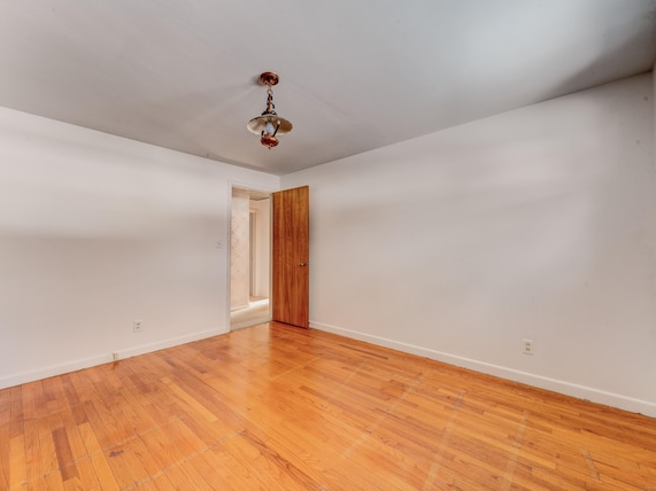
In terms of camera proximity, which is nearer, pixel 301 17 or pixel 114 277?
pixel 301 17

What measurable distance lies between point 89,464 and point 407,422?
1.87 metres

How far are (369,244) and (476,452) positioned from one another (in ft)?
7.34

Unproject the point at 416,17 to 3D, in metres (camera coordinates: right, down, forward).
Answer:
(0.46, -1.21, 1.52)

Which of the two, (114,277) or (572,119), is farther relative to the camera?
(114,277)

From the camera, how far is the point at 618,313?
2135 millimetres

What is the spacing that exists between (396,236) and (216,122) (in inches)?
87.0

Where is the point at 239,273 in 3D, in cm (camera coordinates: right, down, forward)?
(-173, 54, 544)

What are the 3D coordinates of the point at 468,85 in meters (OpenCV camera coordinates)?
(1.04, -1.20, 2.17)

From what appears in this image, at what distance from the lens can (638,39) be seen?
1.75m

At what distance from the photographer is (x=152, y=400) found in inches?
83.0

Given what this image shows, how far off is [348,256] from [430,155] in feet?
5.01

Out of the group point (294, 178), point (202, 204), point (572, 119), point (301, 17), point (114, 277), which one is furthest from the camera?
point (294, 178)

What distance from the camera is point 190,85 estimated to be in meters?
2.04

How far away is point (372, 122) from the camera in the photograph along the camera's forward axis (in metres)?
2.74

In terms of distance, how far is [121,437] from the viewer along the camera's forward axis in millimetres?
1699

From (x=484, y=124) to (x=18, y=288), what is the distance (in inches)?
172

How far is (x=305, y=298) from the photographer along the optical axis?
410 cm

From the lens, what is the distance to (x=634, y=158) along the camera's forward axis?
2.10 metres

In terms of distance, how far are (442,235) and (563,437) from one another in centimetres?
174

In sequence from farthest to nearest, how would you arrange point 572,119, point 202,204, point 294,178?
point 294,178 → point 202,204 → point 572,119

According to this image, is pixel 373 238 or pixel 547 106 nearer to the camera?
pixel 547 106

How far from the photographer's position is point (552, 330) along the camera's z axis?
2.37 meters
